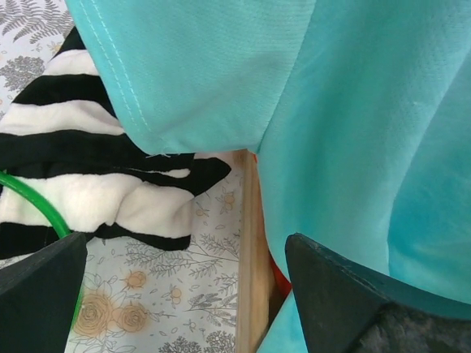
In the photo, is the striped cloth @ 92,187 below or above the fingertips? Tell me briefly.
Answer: In the photo, the striped cloth @ 92,187 is above the fingertips.
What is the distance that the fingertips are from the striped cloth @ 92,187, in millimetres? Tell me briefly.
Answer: The Euclidean distance from the gripper fingertips to the striped cloth @ 92,187 is 214 millimetres.
